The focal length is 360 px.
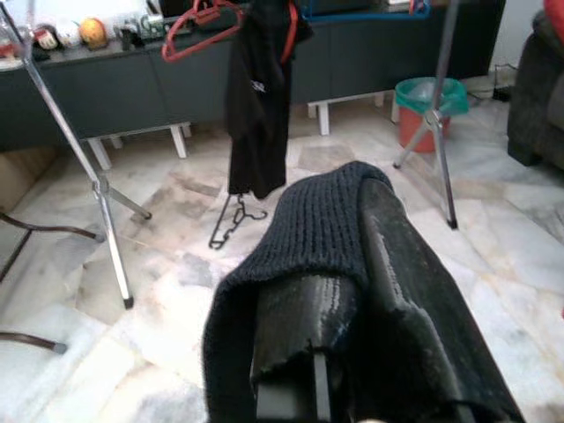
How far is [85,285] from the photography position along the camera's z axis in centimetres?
114.0

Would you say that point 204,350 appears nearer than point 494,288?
Yes

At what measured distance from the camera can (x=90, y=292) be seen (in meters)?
1.12

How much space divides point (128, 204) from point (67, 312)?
0.38 metres

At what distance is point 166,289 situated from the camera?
1.09 metres

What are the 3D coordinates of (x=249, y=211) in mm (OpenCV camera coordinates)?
(-125, 21, 1356)

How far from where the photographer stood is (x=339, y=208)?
0.237ft

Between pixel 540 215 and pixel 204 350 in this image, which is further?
pixel 540 215

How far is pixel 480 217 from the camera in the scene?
1201mm

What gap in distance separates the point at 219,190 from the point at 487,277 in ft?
3.31

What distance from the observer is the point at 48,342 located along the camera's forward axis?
935 millimetres

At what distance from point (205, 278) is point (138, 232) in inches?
15.55

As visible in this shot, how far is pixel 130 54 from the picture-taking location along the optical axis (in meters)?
1.39

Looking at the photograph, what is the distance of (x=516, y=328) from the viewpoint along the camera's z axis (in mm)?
878

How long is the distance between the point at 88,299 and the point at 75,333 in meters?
0.12

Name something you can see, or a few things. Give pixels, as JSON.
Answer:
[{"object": "dark knitted cloth", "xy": [300, 239]}]

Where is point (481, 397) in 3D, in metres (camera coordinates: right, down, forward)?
(0.037, 0.036, 0.066)

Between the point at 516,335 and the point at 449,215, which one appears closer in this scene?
the point at 516,335
